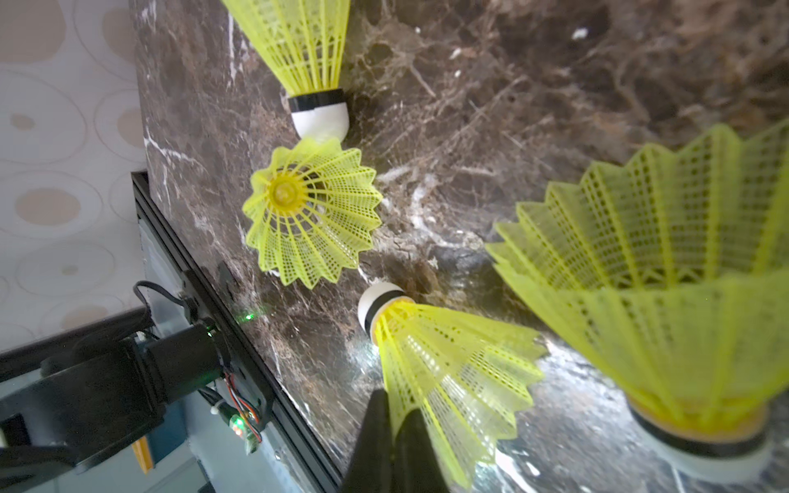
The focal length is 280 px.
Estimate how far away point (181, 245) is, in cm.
36.4
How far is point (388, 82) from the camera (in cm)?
12.5
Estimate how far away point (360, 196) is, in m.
0.15
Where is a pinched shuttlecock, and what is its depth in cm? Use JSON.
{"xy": [313, 201], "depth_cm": 16.5}
